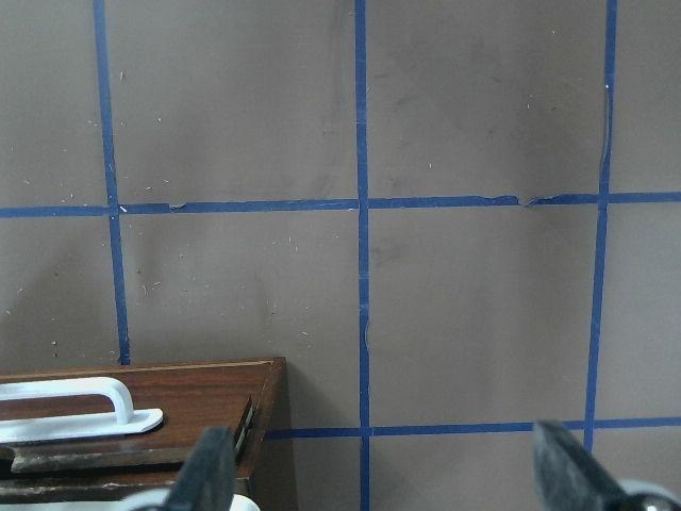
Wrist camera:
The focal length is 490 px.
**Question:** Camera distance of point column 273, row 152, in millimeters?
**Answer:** 473 mm

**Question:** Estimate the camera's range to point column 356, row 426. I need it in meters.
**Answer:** 0.514 m

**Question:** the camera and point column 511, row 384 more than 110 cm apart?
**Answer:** no

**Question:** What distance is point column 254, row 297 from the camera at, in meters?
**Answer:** 0.493 m

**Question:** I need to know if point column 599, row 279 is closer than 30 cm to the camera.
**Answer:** no

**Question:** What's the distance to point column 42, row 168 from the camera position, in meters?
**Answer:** 0.471 m

